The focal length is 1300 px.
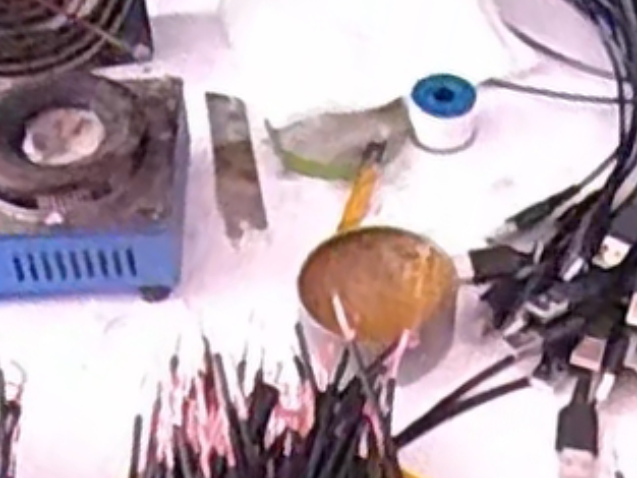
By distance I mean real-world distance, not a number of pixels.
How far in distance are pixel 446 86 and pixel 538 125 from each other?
55 millimetres

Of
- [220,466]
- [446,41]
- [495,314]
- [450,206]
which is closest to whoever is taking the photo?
[220,466]

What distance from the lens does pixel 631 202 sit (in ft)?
1.801

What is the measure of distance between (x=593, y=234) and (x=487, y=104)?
0.366ft

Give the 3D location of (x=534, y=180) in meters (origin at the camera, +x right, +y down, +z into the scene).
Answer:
(0.100, -0.027, 0.598)

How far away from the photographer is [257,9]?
2.180 feet

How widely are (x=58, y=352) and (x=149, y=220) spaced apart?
6.4 cm

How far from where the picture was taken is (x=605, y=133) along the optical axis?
617mm

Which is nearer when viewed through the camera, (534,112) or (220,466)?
(220,466)

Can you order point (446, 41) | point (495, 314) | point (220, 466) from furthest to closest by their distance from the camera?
point (446, 41)
point (495, 314)
point (220, 466)

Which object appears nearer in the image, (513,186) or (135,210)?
(135,210)

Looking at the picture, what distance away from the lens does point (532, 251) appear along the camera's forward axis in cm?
54.9

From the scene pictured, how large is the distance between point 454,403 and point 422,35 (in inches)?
8.82

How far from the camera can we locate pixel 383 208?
0.583 metres

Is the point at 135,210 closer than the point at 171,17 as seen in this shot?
Yes

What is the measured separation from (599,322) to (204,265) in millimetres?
167

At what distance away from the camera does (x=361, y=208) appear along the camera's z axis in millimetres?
583

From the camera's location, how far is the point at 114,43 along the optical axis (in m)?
0.651

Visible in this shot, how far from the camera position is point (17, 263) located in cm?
53.3

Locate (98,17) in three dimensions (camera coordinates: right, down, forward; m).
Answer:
(-0.105, -0.107, 0.642)

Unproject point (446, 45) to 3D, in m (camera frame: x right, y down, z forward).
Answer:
(0.064, -0.097, 0.652)

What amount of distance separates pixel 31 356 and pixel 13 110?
10.2 cm

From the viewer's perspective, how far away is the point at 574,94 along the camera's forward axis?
25.12 inches
